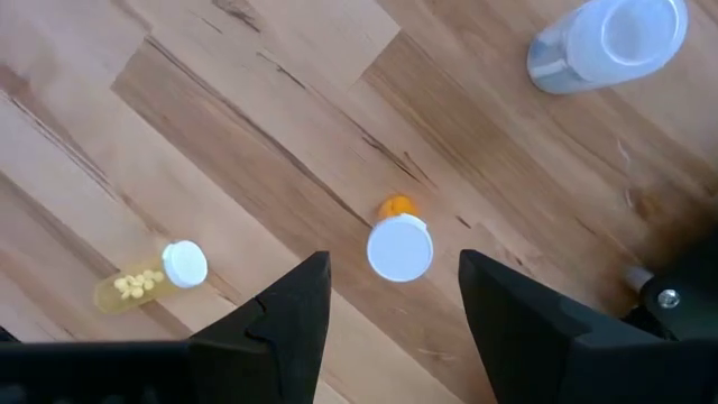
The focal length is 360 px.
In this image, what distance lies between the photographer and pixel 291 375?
0.220 ft

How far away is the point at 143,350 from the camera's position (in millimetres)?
35

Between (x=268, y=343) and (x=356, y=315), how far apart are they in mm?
173

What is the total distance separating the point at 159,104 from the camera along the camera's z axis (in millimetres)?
205

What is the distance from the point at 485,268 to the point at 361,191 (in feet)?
0.404

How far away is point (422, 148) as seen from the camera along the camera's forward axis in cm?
19.8

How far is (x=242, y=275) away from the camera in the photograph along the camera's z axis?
0.733 ft

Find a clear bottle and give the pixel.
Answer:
[611, 40]

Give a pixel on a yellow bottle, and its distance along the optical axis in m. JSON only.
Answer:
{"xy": [152, 278], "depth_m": 0.226}

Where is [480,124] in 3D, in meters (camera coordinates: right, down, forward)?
(0.061, -0.042, 0.193)

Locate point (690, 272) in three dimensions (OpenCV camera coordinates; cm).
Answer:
(15.9, 3.4, 17.7)

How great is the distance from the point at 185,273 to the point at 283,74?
0.406 feet

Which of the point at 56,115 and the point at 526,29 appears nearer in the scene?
the point at 526,29

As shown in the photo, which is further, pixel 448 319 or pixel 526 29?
pixel 448 319

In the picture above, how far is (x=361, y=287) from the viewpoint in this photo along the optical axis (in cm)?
21.9

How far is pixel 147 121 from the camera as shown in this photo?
8.17 inches

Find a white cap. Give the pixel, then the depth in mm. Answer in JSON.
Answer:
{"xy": [399, 247], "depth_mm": 145}

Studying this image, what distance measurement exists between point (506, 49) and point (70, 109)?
246 millimetres

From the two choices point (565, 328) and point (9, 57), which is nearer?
point (565, 328)

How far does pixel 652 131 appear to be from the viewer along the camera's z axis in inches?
7.36
